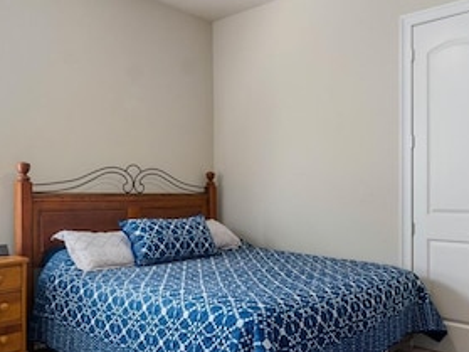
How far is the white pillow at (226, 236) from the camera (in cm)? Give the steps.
Endpoints: (206, 220), (237, 247)
Physical span ≈ 35.0 cm
Span in pixels = √((237 − 206)² + (247 − 220)²) = 41 px
Focal length ≈ 490 px
Distance from the camera = focal length × physical span ÷ span in pixels = 490 × 35.0 ÷ 41 = 418.3 cm
